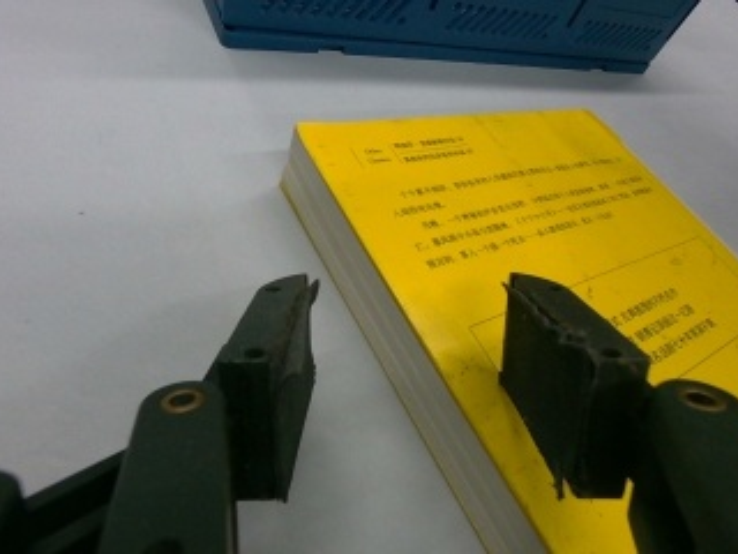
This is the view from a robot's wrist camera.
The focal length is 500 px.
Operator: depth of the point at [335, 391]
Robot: Roughly 11.9 cm.
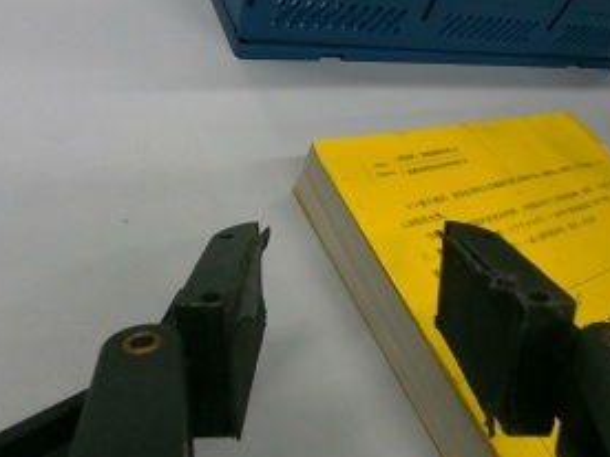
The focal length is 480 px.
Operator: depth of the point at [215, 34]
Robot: Roughly 20.3 cm.
